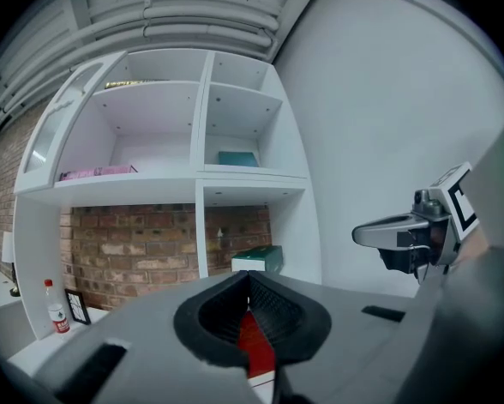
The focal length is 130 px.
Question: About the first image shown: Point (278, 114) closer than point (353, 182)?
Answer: yes

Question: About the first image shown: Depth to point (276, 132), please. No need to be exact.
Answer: 46 centimetres

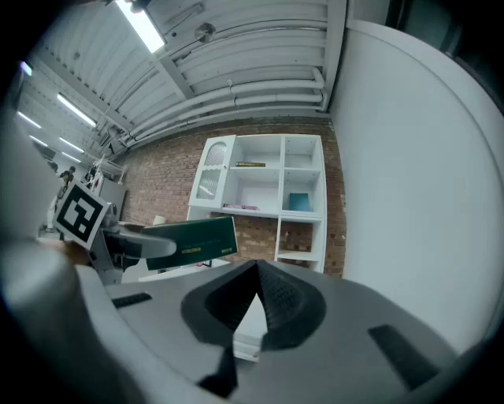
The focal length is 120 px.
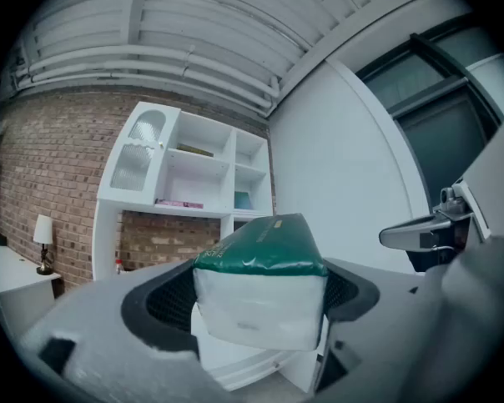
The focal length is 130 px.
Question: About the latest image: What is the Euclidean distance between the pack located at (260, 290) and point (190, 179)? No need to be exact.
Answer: 95 centimetres

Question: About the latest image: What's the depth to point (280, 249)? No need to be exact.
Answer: 7 centimetres

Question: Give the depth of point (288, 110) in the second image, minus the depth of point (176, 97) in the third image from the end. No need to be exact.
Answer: 101 centimetres

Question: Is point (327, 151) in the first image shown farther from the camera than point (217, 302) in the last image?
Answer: yes

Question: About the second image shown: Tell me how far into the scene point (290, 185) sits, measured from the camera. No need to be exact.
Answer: 101 centimetres

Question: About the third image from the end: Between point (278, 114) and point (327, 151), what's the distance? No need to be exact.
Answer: 37 centimetres

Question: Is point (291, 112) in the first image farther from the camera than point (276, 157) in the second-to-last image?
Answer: no

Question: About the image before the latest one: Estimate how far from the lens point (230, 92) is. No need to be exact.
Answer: 104 centimetres

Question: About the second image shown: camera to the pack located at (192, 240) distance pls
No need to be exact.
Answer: 18 centimetres

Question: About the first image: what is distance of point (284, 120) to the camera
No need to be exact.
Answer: 41 centimetres

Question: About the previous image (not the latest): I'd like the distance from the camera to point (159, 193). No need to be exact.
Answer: 147 centimetres

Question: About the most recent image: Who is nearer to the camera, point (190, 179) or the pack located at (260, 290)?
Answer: the pack located at (260, 290)

